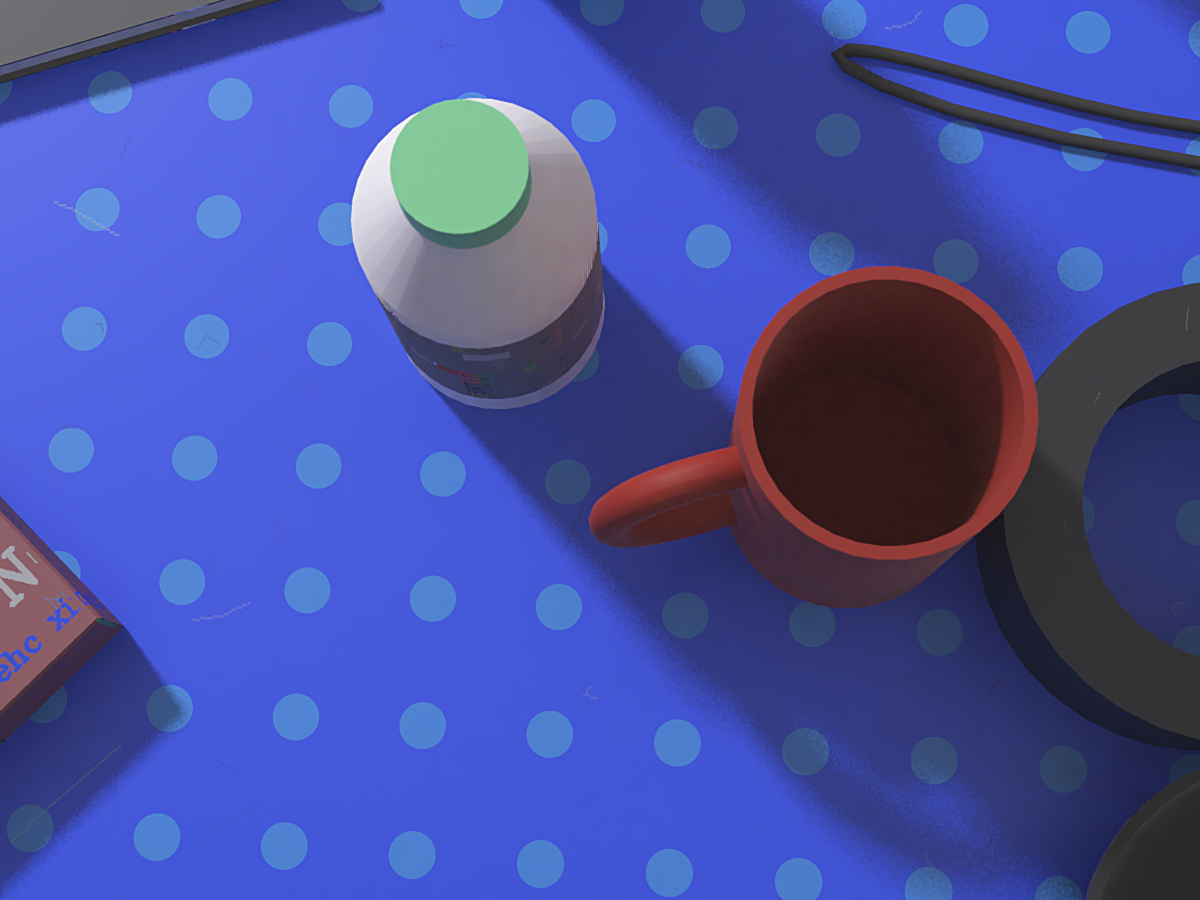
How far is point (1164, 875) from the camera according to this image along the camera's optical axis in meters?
0.572

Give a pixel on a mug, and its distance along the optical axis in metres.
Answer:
(853, 441), 0.595 metres

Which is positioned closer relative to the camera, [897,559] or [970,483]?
[897,559]

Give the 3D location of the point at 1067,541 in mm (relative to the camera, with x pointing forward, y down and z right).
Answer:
(545, 22, 115)

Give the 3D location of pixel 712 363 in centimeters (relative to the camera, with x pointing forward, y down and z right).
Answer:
(60.3, -2.4, 3.1)

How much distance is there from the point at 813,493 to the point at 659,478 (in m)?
0.100

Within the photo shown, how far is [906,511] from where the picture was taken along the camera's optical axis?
0.591 m

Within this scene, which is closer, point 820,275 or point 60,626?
point 60,626

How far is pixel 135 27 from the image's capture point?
0.616 metres

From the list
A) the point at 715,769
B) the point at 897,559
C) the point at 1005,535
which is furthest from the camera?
the point at 715,769

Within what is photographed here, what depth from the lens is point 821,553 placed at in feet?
1.630

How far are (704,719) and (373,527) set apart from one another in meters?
0.103

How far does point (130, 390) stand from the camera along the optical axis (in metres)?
0.606

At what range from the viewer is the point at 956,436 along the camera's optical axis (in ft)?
1.904

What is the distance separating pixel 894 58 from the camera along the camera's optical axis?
0.613m

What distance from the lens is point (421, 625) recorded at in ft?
1.946

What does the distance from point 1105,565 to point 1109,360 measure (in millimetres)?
67

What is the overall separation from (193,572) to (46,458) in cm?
5.2
